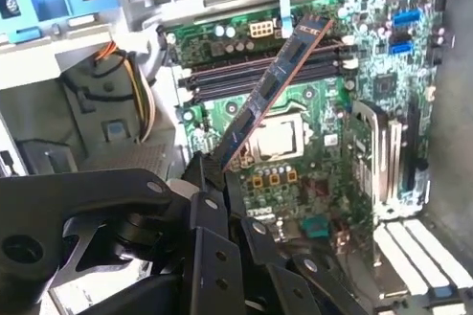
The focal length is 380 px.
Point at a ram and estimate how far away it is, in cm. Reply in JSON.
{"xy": [273, 92], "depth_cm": 15.0}
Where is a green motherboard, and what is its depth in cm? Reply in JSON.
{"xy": [353, 101], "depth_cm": 34.5}
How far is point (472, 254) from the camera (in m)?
0.352
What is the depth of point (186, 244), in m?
0.099
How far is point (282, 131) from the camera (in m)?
0.376
